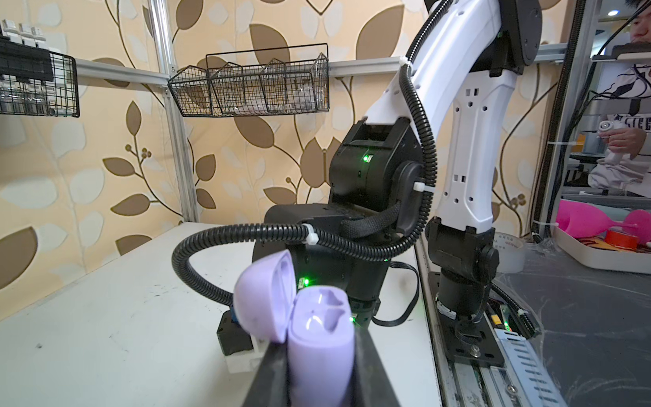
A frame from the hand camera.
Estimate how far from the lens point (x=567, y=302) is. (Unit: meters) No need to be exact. 0.46
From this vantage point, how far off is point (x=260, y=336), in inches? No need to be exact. 3
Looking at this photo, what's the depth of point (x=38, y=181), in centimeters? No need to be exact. 51
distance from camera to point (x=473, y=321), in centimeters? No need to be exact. 40
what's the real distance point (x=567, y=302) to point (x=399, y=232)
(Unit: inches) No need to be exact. 18
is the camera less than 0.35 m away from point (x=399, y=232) yes
